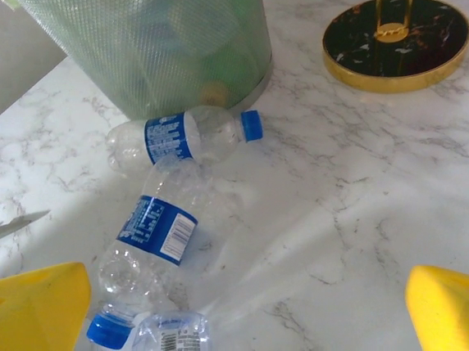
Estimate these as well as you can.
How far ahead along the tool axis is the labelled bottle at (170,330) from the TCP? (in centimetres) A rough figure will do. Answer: 7
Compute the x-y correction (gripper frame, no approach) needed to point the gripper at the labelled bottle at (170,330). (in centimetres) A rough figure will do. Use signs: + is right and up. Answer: -5, -12
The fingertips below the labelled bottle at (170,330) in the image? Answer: no
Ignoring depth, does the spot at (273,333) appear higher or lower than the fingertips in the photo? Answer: lower
